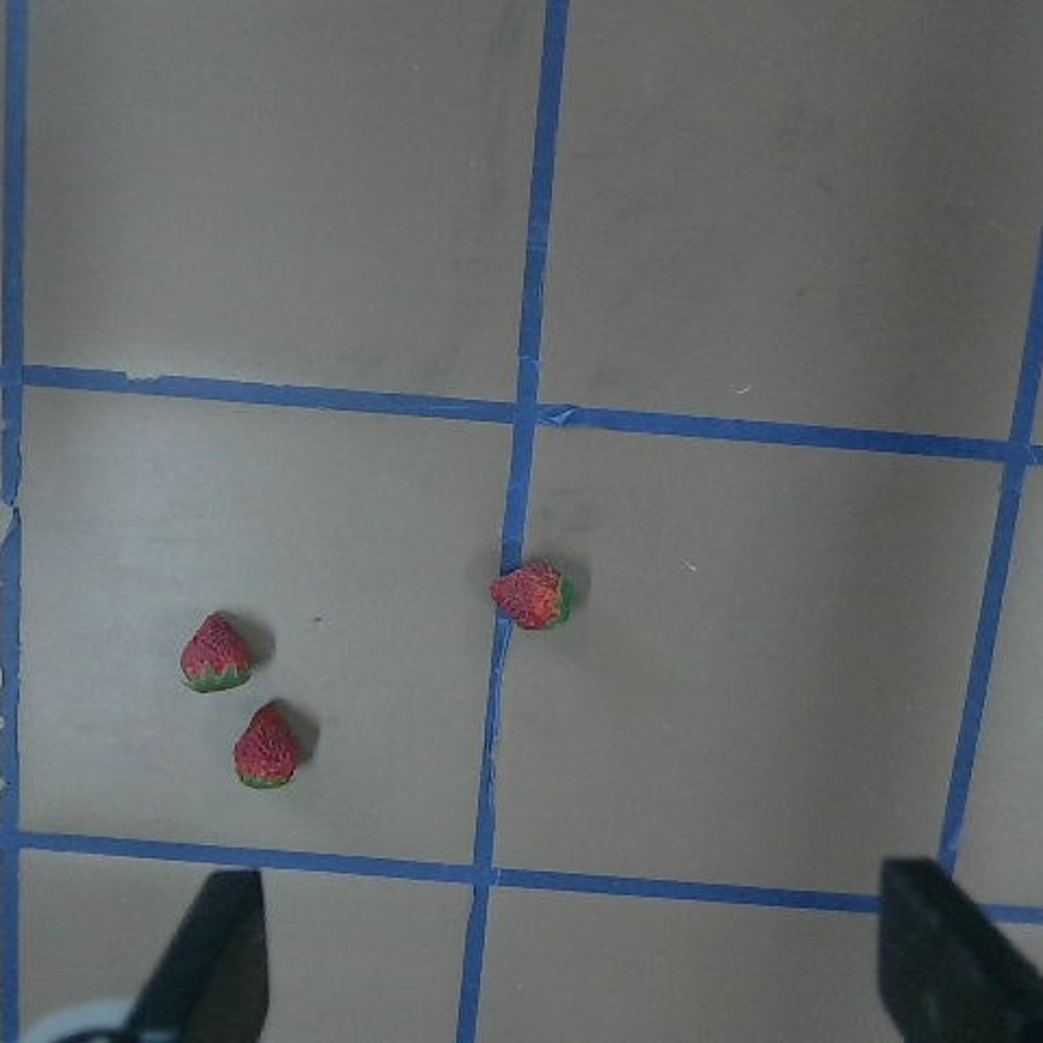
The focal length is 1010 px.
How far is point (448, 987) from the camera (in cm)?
53.4
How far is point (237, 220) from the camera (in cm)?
46.8
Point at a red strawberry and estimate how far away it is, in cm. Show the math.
Location: (266, 750)
Edges: (240, 779), (289, 730)
Apparent size = sqrt((289 - 240)^2 + (779 - 730)^2) = 69 px
Actual size ≈ 3.2 cm
Depth = focal length * actual size / apparent size = 1010 * 3.2 / 69 = 46.8 cm
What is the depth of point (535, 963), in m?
0.531
